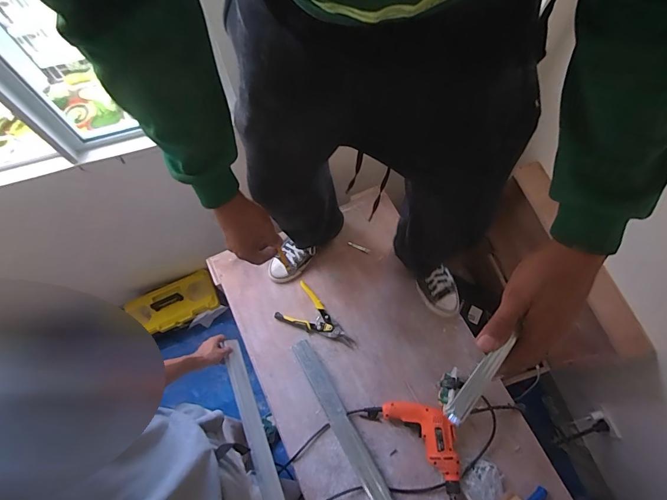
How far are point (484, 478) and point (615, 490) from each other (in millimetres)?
795

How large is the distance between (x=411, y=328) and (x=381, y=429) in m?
0.284

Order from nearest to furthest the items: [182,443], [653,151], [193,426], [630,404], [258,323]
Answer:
[653,151], [182,443], [193,426], [258,323], [630,404]

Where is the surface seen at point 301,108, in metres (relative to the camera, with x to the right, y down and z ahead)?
(-0.050, -0.221, 0.571)

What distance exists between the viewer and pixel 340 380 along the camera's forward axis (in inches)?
40.05

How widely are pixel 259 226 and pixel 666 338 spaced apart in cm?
142.7

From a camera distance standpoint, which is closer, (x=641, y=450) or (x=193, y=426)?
(x=193, y=426)

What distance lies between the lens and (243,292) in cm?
113.0

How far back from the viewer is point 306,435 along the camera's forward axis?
0.949 metres

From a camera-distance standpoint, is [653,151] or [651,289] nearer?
[653,151]

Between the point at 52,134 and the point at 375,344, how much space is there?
3.207 feet

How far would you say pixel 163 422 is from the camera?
70.6 centimetres

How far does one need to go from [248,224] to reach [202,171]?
4.39 inches

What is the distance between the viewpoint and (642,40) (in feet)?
1.031

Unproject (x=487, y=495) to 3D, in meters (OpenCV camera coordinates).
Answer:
(0.365, 0.581, 0.867)

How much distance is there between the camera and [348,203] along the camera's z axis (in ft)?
3.993

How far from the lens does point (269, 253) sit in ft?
2.070

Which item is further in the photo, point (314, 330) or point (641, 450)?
point (641, 450)

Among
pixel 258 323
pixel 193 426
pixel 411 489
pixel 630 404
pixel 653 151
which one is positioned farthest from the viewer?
pixel 630 404

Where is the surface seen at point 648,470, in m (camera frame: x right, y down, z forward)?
(0.981, 0.688, 1.141)

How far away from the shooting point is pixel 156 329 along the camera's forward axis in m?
1.583

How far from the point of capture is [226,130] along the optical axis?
0.445m

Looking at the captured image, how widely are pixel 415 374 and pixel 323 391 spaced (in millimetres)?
258
